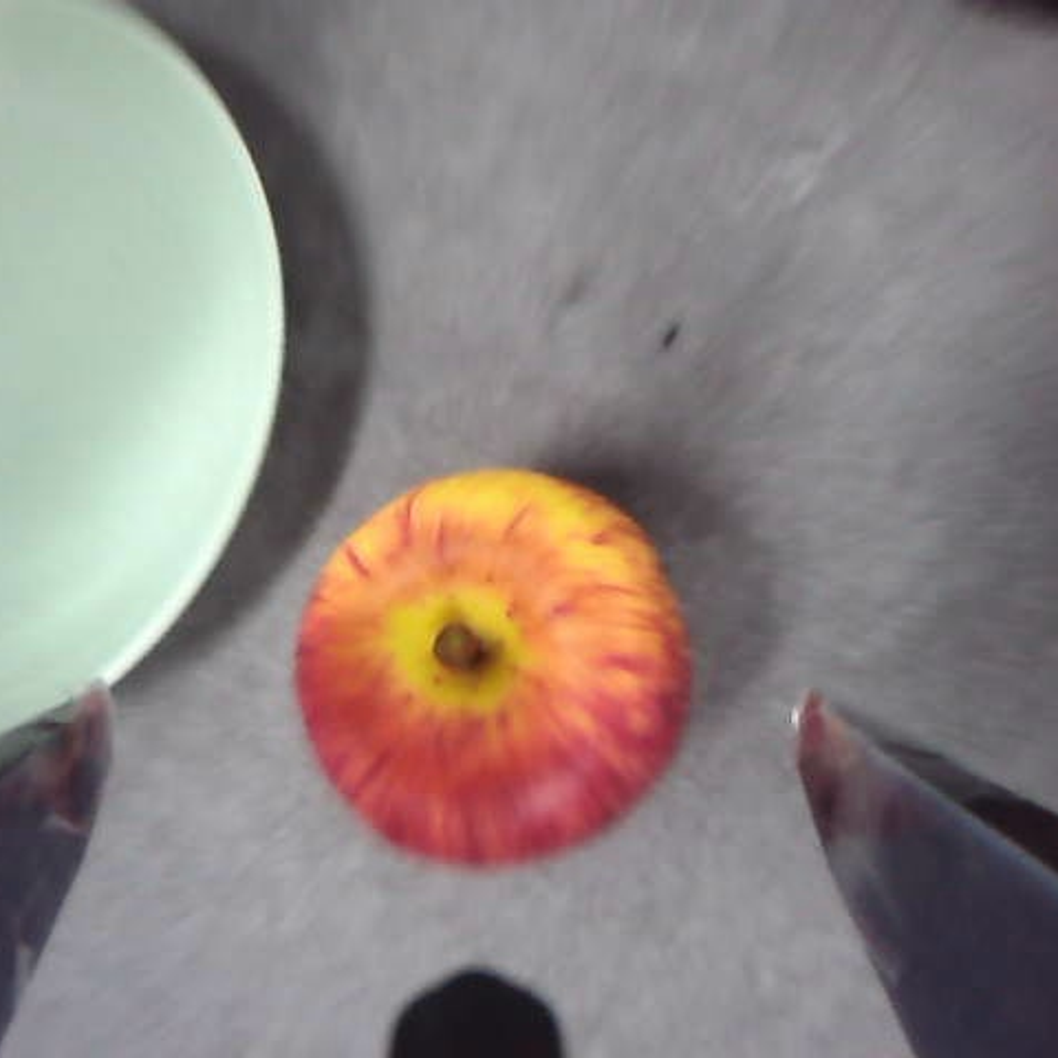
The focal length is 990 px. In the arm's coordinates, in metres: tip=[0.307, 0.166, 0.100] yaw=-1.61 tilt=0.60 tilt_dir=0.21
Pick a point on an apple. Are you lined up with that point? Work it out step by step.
Apple: at (492, 660)
Spot straight below the gripper: (485, 720)
Gap right in the picture ~ 0.001 m
Gap up in the picture ~ 0.010 m
Picture right, in the arm's axes = (cos(yaw), sin(yaw)) = (cos(-1.61), sin(-1.61)) = (-0.039, -0.999)
Picture up, in the arm's axes = (-sin(yaw), cos(yaw)) = (0.999, -0.039)
Move = gap right * picture right + gap up * picture up = 0.001 * (-0.039, -0.999) + 0.010 * (0.999, -0.039) = (0.010, -0.001) m
Goal = tip + move = (0.307, 0.166) + (0.010, -0.001) = (0.317, 0.165) m
Length of the move = sqrt(0.010**2 + (-0.001)**2) = 0.010 m
Lined up (within 0.02 m)? 0.010 < 0.02, so yes
